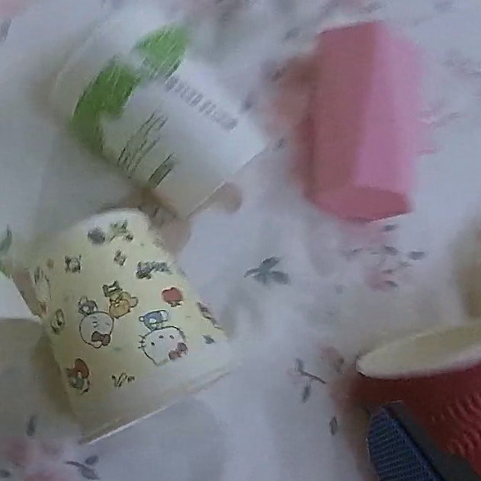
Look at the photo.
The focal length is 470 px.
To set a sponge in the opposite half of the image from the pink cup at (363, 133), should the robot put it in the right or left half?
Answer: left
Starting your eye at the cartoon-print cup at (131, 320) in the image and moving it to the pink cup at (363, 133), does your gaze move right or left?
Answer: right
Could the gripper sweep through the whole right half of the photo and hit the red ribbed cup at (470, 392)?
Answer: yes
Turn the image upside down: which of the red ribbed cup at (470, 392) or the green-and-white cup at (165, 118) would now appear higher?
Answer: the red ribbed cup
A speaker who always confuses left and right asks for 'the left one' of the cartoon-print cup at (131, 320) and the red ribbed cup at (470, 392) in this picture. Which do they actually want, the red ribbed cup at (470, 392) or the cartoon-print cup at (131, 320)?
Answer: the red ribbed cup
